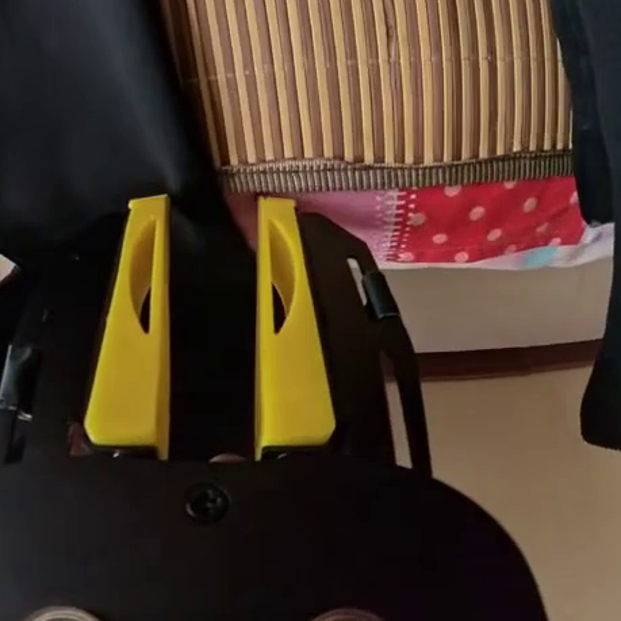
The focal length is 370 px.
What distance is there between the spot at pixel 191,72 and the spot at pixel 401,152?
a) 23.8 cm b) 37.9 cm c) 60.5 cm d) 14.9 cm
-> d
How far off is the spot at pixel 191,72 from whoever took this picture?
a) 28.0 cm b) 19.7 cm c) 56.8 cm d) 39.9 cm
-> b
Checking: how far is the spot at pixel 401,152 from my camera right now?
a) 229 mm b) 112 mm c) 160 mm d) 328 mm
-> a
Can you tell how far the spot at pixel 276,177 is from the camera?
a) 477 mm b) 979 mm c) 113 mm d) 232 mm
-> d
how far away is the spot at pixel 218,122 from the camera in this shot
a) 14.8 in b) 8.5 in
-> b
